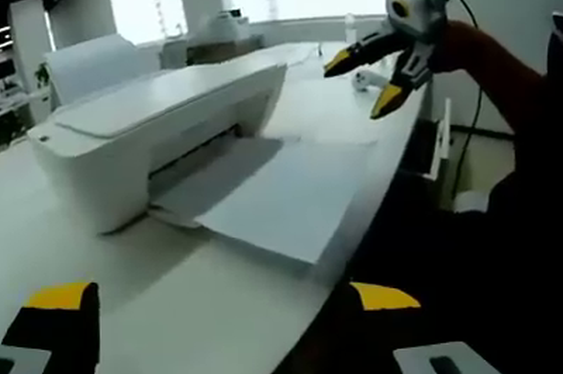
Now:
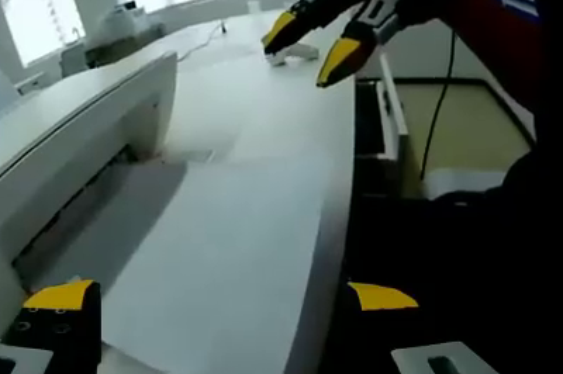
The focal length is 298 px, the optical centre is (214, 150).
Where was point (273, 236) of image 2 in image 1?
[332, 186]
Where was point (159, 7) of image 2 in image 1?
[262, 20]
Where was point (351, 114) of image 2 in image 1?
[405, 139]
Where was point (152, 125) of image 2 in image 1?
[259, 114]
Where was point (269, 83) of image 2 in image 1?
[352, 104]
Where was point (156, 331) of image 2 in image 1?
[249, 224]
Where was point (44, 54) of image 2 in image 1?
[144, 42]
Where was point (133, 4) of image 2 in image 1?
[238, 13]
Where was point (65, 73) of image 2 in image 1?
[164, 64]
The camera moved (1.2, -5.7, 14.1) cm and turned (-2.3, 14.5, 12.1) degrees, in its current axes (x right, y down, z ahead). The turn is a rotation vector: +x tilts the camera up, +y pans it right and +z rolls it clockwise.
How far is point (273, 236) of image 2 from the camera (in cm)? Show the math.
Match in image 1: (332, 186)
Lens distortion: too large to triangulate
Depth ≈ 21.3 cm
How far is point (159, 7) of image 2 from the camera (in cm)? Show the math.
Match in image 1: (262, 20)
Lens distortion: too large to triangulate
Depth ≈ 261.3 cm
